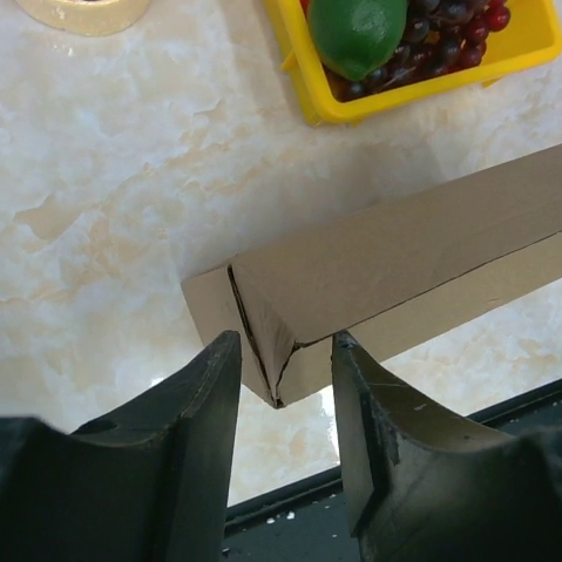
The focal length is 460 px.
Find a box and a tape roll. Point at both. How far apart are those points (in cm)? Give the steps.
Box: pixel (399, 272), depth ≈ 17.5 cm
Tape roll: pixel (94, 18), depth ≈ 31.6 cm
Difference in the image plane ≈ 25.2 cm
Depth difference = 31.6 - 17.5 = 14.1 cm
Distance = √(difference in the image plane² + depth difference²) = √(25.2² + 14.1²) = 28.9 cm
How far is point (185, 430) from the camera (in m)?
0.07
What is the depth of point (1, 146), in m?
0.32
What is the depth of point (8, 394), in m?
0.31
